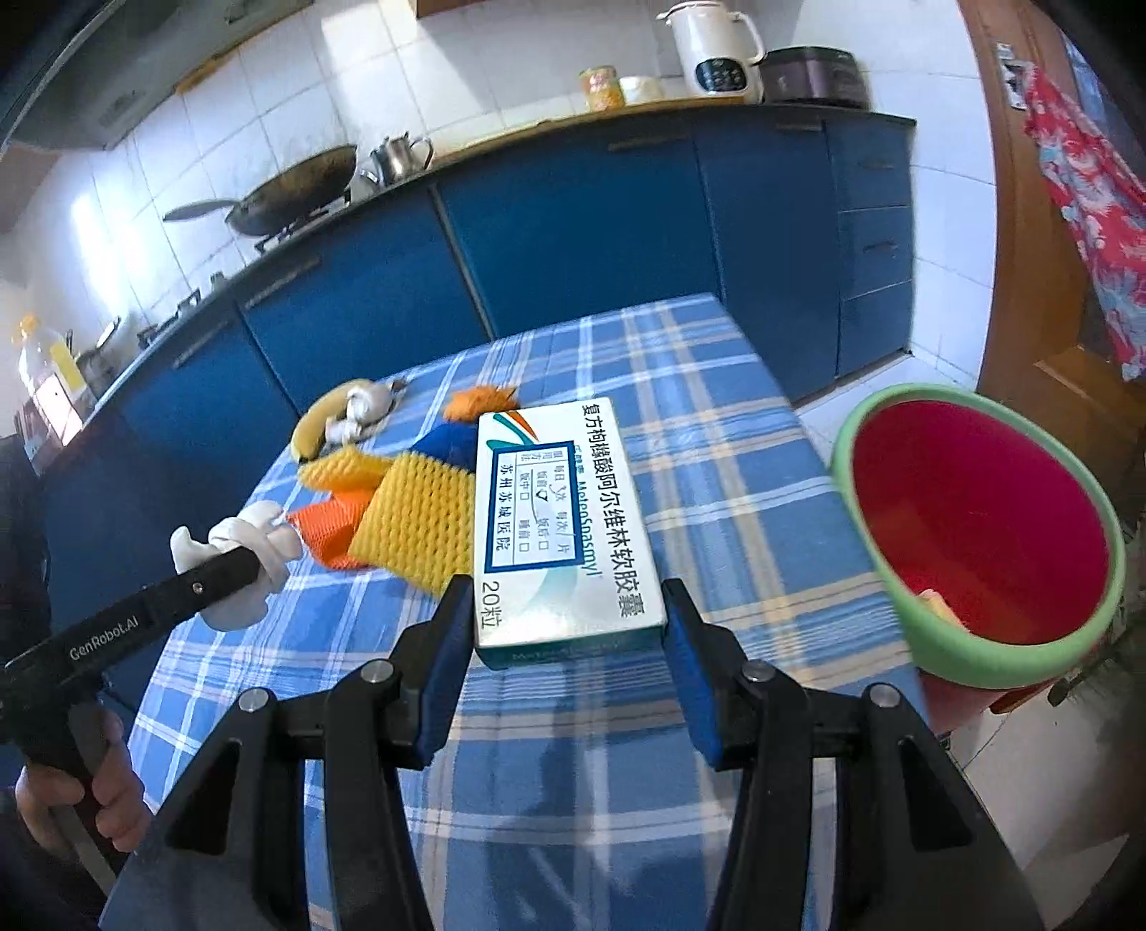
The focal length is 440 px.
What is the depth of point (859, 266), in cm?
86.4
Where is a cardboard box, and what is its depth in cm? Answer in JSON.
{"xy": [566, 583], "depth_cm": 11.3}
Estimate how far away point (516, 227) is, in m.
0.63
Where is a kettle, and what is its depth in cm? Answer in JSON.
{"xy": [395, 162], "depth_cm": 78.8}
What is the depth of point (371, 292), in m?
0.62
